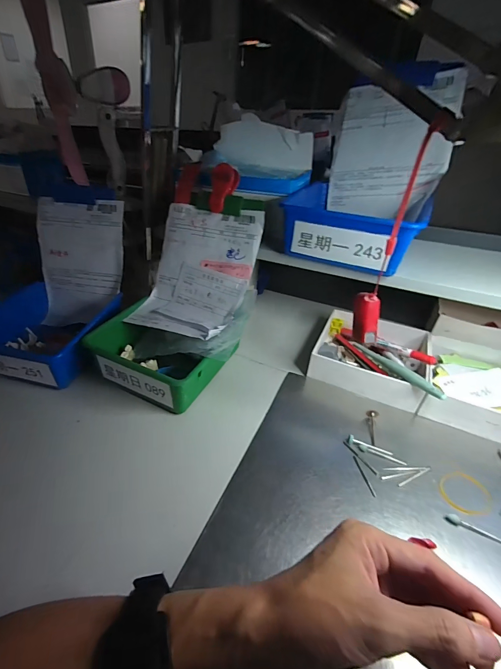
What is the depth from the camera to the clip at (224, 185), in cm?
44.4
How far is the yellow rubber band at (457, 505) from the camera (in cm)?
31.4
